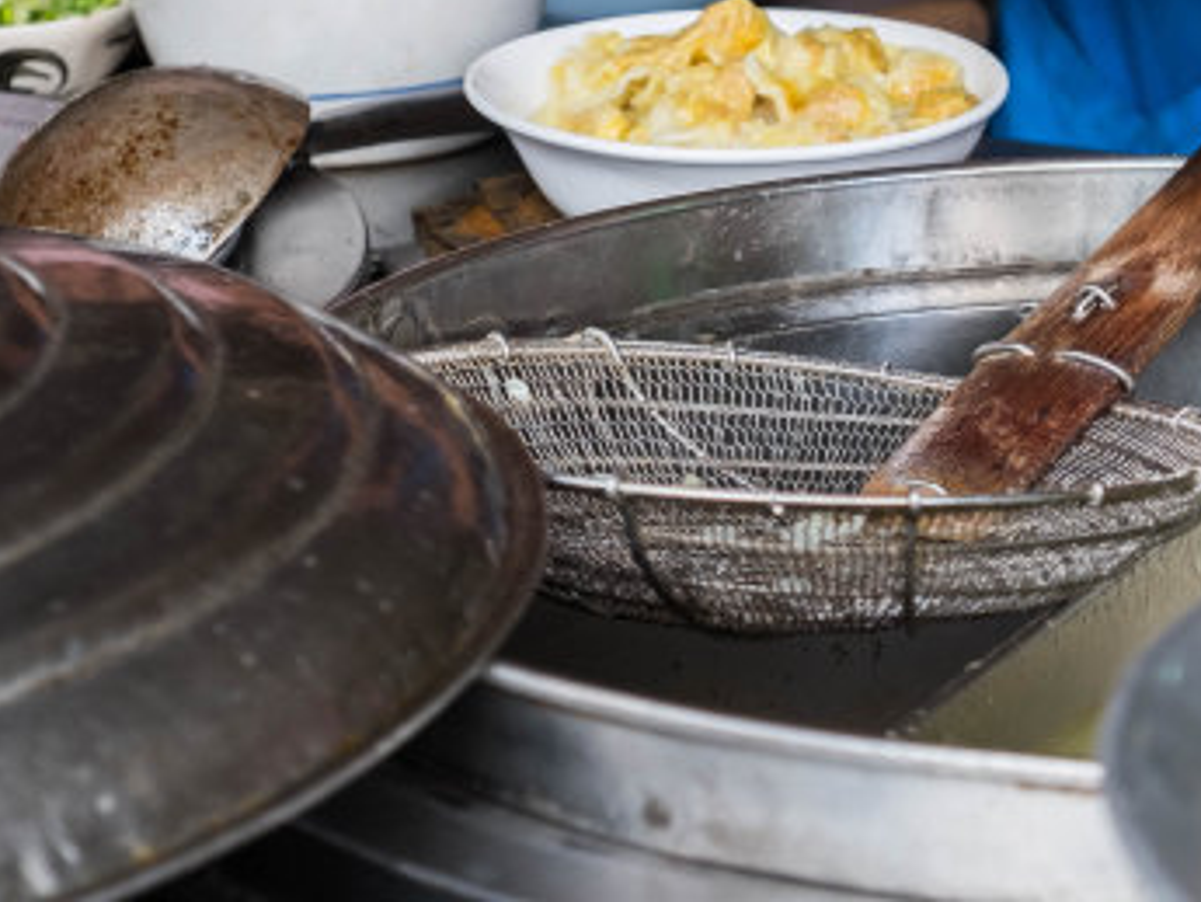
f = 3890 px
What's the z-distance of the metal ladle in bowl at (186, 154) from the camera?
Options: 1.28 metres | 0.62 metres | 0.89 metres | 0.43 metres
-> 1.28 metres
What's the z-distance of the small white bowl at (701, 165) from the camera?
Options: 1.31 metres | 2.14 metres
-> 1.31 metres
What's the z-distance of the spot at (565, 165) from the camera?
Options: 2.70 metres | 1.35 metres
-> 1.35 metres
What's the z-distance of the spot at (29, 600) from the camera?
Options: 0.85 metres | 1.54 metres
-> 0.85 metres
What's the z-distance of the spot at (788, 78) from the camera?
Options: 0.52 metres | 0.85 metres | 1.39 metres
-> 1.39 metres
What's the z-distance of the spot at (186, 168) from the camera?
Options: 2.77 metres | 1.28 metres | 6.02 metres
-> 1.28 metres
How far is the metal ladle in bowl at (186, 154) located from the small white bowl at (701, 165)?
Options: 0.27 metres | 0.17 metres
-> 0.17 metres
Find the real distance, not the image one, between the spot at (788, 78) and the spot at (565, 165).
Options: 0.06 metres | 0.15 metres | 0.10 metres
-> 0.10 metres
